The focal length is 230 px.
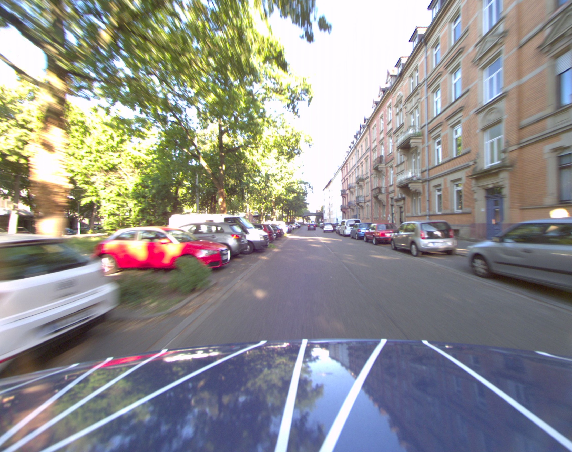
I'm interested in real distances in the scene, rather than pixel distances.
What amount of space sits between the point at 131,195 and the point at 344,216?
48601 mm

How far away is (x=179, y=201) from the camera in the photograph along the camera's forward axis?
23035mm

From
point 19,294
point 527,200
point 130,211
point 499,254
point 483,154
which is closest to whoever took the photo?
point 19,294

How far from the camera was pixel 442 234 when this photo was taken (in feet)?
28.0

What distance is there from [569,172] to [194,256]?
44.9ft

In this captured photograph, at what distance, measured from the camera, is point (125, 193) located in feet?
84.2

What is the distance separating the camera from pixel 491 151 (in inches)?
475

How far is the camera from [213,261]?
23.3ft

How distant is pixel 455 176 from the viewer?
14263mm

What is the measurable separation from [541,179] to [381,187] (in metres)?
18.9

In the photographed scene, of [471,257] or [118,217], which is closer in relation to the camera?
[471,257]

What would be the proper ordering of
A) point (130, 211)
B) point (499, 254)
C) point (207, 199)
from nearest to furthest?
point (499, 254) < point (130, 211) < point (207, 199)

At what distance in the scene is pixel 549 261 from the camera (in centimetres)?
381

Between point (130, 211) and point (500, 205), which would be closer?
point (500, 205)

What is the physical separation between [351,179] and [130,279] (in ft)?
161

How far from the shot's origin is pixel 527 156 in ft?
30.3

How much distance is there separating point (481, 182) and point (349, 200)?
41.4 metres

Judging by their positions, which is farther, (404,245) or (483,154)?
(483,154)

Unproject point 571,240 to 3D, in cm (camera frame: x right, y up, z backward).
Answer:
(484, -25, -354)

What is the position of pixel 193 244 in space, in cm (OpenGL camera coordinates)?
(-293, -58, -783)

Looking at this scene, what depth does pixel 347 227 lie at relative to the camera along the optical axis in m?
24.0

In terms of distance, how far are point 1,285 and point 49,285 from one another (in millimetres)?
318

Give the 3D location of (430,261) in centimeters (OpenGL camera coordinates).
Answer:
(554, -136, -844)
